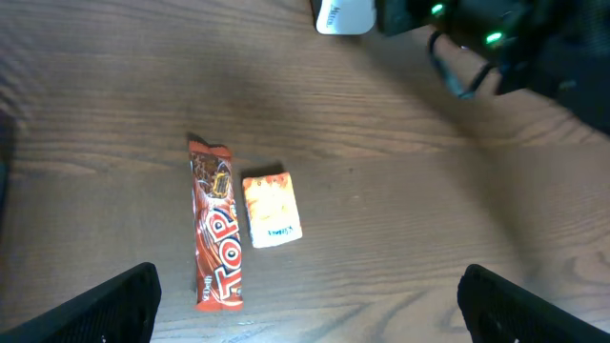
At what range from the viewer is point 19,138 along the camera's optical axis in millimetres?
313

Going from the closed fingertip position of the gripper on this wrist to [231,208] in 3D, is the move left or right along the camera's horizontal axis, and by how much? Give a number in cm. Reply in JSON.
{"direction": "left", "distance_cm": 8.1}

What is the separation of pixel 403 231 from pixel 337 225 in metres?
0.09

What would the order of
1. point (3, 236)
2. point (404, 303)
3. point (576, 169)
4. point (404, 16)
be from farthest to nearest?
point (576, 169), point (404, 303), point (3, 236), point (404, 16)

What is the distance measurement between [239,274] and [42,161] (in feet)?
0.77

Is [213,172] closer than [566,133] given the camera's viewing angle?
Yes

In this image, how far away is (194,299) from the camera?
12.60 inches

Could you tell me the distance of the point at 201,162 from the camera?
0.34 meters

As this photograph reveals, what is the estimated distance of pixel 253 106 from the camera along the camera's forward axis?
0.39 metres

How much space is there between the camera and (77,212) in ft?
1.02

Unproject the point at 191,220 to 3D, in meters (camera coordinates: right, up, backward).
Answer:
(-0.128, -0.053, -0.338)

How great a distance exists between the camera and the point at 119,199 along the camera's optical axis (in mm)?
324

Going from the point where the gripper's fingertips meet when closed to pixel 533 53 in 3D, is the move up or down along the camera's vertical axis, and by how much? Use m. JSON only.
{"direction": "up", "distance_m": 0.105}

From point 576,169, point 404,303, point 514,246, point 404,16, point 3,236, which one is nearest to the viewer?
point 404,16

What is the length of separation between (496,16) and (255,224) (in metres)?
0.27

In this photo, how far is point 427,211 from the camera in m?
0.42

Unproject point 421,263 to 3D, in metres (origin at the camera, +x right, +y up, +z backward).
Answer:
(0.147, -0.118, -0.398)

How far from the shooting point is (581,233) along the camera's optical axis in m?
0.48

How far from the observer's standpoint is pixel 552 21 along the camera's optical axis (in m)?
0.17

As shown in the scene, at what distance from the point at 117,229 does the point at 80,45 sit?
21.8cm

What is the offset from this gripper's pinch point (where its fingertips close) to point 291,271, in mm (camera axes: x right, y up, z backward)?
(-18, -79, -257)

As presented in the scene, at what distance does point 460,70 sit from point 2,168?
60.3cm

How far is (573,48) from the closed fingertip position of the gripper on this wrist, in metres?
0.17

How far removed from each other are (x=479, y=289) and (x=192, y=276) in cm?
30.4

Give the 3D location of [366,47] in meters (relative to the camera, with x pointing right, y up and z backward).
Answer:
(0.087, 0.187, -0.461)

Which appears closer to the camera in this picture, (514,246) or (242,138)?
(242,138)

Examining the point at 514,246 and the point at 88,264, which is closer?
the point at 88,264
